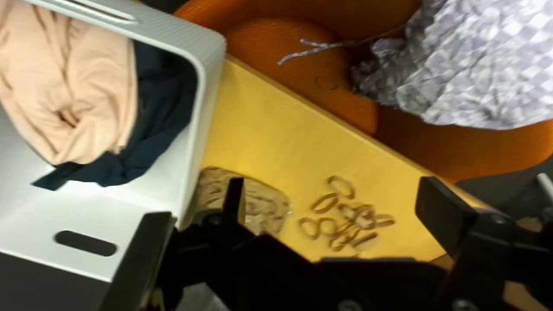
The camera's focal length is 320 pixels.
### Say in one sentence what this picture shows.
A dark gripper is held over a yellow surface with a pile of small tan rings, between a white bin of fabric and an orange container holding a crumpled checkered item.

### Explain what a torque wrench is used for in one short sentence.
It tightens a nut or bolt to a chosen torque.

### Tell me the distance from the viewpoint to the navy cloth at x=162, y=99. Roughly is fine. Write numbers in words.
Four hundred seventeen millimetres.

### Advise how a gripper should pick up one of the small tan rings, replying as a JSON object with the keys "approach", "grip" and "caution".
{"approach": "come down from above onto a ring at the edge of the pile", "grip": "pinch the band lightly between the fingertips", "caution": "check that no other rings are caught along with it"}

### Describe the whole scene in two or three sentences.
A white bin on the left holds peach and navy fabric, and an orange container at the top right holds a crumpled grey-and-white checkered item. Between them is a yellow surface with a loose pile of small tan rings and a crinkled tan item beside it. The black fingers of a gripper reach in from the bottom.

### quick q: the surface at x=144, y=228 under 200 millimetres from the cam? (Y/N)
Y.

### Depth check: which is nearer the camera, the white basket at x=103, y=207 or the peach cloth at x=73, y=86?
The peach cloth.

